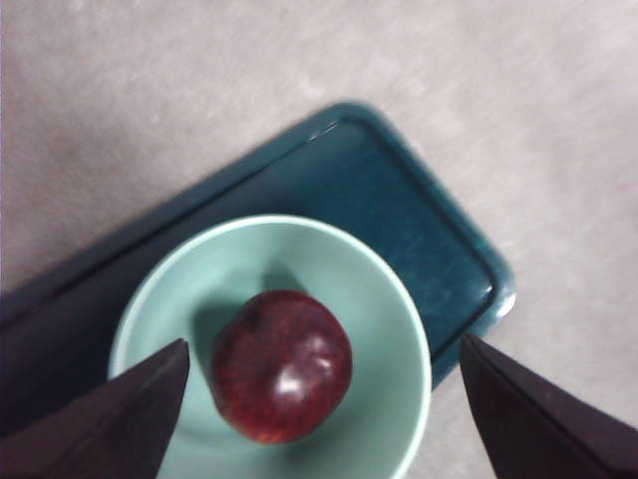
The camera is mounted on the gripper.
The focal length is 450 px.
Checking: how far is the bowl seen at <383, 298> from my camera right now (inches)? Digits only. 8.1
So is the spot at <523, 252> further from the camera than 5 inches, would you say? True or false? true
Out of the spot at <31, 66> and the plum seen at <281, 365>, which is closer in? plum seen at <281, 365>
Looking at this photo, what's the depth of the spot at <100, 458> (inches)? Digits only. 3.3
The spot at <474, 88> is how far from the camera (inches)? Digits only. 13.0
What's the camera depth reading for the spot at <4, 129> (inches)? Digits only. 9.2
Estimate how far from the lens the spot at <59, 361> is. (Unit: inches) Digits only. 8.0
